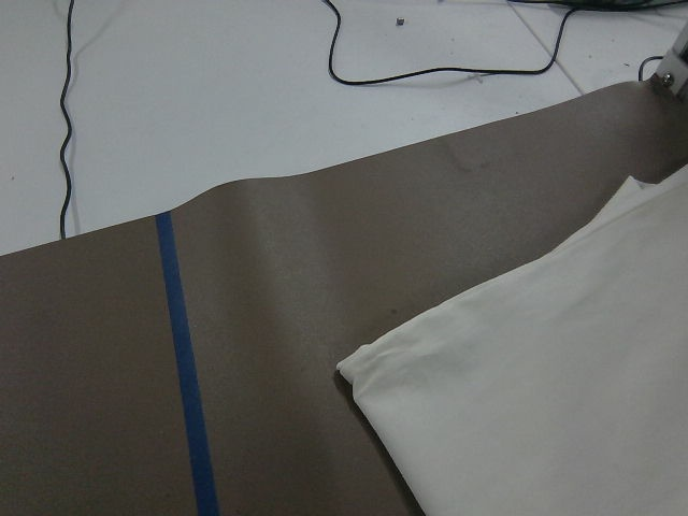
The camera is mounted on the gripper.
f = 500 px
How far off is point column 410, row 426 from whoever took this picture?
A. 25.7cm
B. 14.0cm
A.
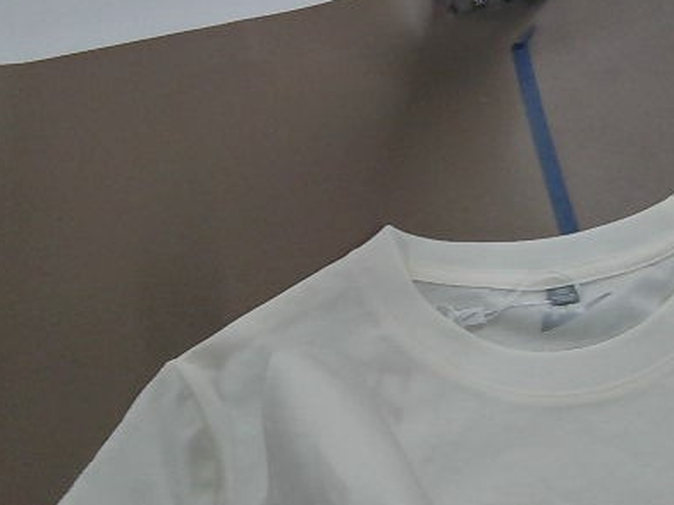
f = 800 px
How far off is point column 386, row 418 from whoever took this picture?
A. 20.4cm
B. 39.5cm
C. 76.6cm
B.
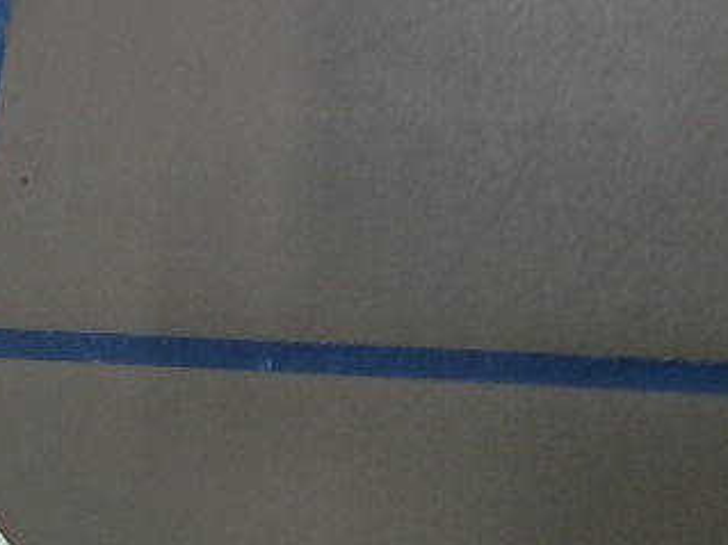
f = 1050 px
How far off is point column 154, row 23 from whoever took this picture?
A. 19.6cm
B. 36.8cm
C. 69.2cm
B.
